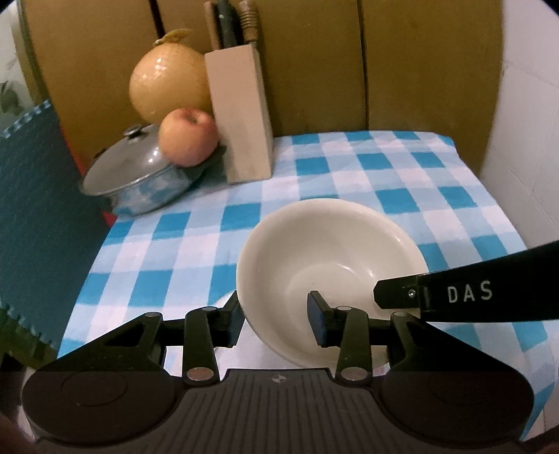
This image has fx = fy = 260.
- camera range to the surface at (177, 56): 30.1 centimetres
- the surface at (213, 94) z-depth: 33.5 centimetres
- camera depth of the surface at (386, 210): 33.3 centimetres
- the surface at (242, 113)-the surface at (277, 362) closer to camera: The surface at (277, 362)
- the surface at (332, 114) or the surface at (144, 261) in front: The surface at (144, 261)
